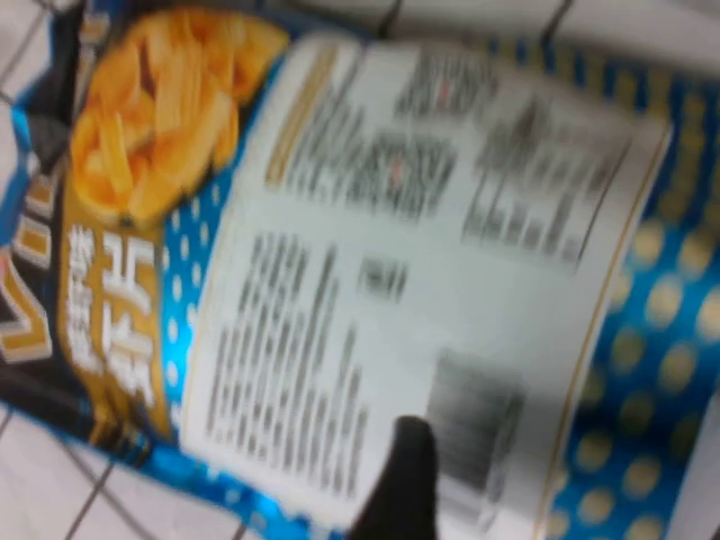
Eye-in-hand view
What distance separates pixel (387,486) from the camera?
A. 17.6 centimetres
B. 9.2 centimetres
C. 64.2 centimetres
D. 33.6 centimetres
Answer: B
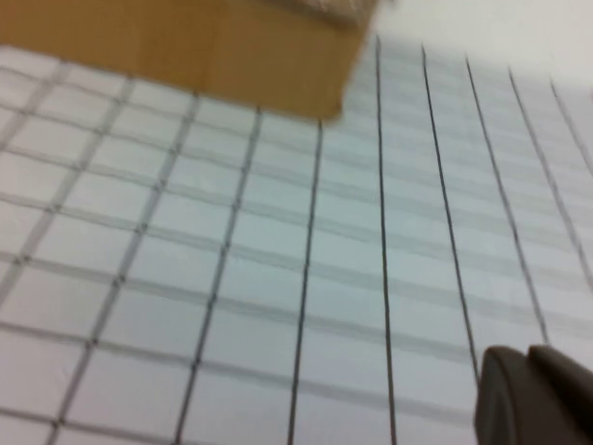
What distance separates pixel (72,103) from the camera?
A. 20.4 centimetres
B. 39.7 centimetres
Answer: B
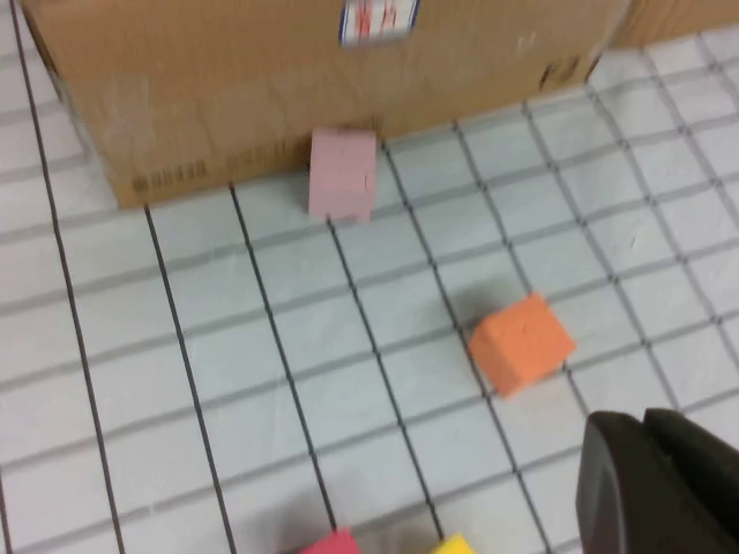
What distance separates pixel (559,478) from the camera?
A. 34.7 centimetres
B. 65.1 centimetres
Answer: A
